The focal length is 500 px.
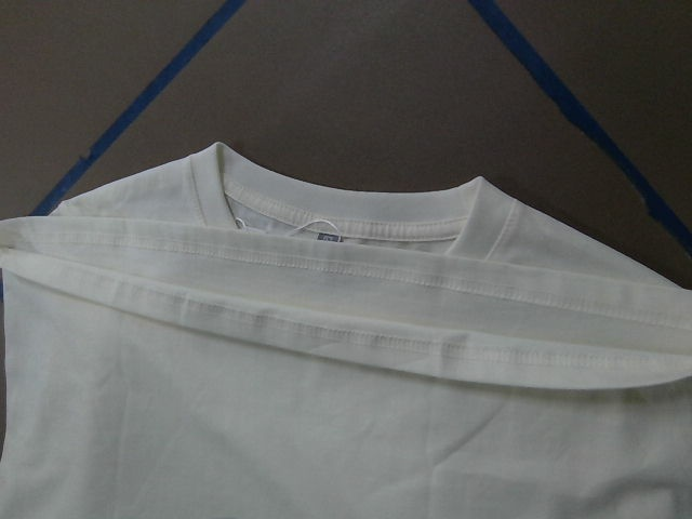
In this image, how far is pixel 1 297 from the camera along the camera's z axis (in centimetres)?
38.5

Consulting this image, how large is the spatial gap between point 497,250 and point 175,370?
8.95 inches

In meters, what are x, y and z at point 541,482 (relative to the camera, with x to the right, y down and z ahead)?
(0.104, 0.120, 0.267)

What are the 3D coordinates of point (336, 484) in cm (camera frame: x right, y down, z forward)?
(-0.7, 14.0, 30.9)

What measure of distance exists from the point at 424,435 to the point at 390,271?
96mm

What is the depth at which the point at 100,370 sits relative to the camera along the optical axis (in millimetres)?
364

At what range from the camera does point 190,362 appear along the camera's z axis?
339mm

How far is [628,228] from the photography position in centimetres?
26.2

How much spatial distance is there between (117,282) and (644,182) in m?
0.34

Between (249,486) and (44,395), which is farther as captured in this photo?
(44,395)

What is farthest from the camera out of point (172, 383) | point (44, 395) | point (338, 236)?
point (44, 395)

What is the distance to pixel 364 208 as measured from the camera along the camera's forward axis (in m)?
0.30

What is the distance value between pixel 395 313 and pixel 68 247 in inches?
9.60

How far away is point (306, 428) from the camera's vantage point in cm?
31.4

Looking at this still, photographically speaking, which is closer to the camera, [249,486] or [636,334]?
[636,334]

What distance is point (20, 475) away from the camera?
39.1 centimetres

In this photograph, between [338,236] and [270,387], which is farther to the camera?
[270,387]

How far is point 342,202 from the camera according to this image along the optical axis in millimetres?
302

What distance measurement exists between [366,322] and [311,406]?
0.07 m

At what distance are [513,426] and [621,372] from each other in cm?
6.3

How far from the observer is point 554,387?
0.26 metres

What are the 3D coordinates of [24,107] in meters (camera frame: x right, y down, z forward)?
(-0.241, -0.112, 0.372)

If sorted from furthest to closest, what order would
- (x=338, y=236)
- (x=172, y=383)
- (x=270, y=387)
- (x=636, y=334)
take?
(x=172, y=383) → (x=270, y=387) → (x=338, y=236) → (x=636, y=334)
